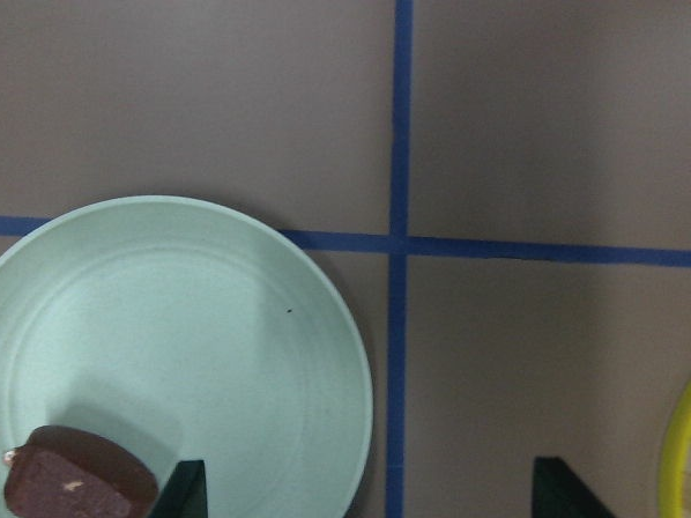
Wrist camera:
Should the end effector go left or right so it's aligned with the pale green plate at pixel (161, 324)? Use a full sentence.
The side of the gripper that the pale green plate at pixel (161, 324) is on is the left.
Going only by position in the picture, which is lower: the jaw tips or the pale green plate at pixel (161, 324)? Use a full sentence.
In the picture, the jaw tips appear lower than the pale green plate at pixel (161, 324).
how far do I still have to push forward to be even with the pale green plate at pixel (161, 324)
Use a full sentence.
Depth-wise, along the approach, the pale green plate at pixel (161, 324) lies in front of the fingers by 11.6cm.
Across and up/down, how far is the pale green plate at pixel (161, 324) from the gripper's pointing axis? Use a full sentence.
The sideways and vertical offset from the gripper's axis to the pale green plate at pixel (161, 324) is 9.6cm left and 2.3cm up.
